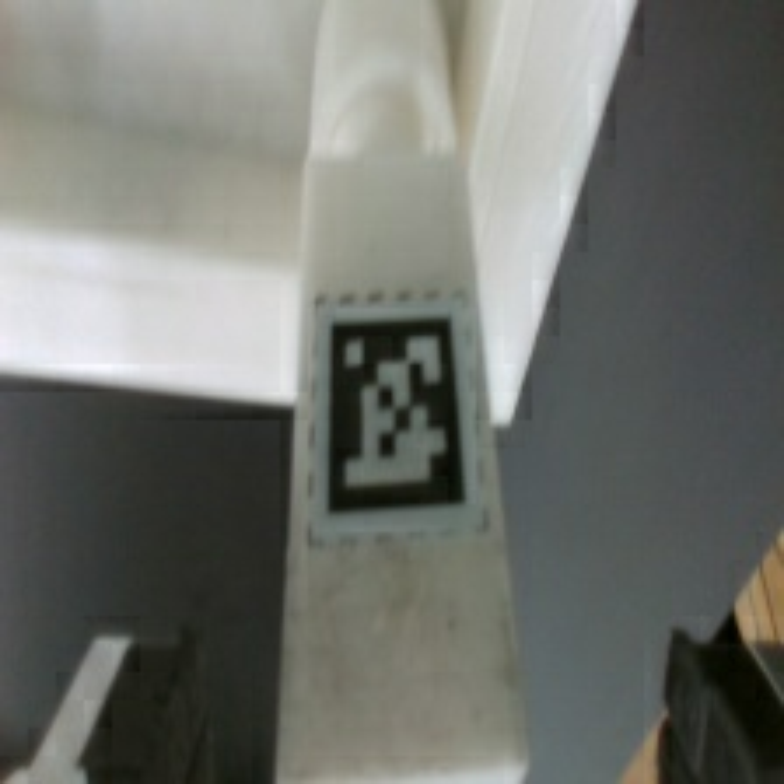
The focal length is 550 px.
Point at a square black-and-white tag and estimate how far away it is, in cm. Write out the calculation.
Position in the image: (397, 397)
Opposite edges: (316, 422), (473, 416)
Apparent span = √((473 - 316)² + (422 - 416)²) = 157 px
True span ≈ 2.5 cm
Depth = focal length × true span / apparent span = 550 × 2.5 / 157 = 8.8 cm
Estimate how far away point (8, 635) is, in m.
0.25
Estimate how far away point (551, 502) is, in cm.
24.1
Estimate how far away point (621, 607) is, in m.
0.28
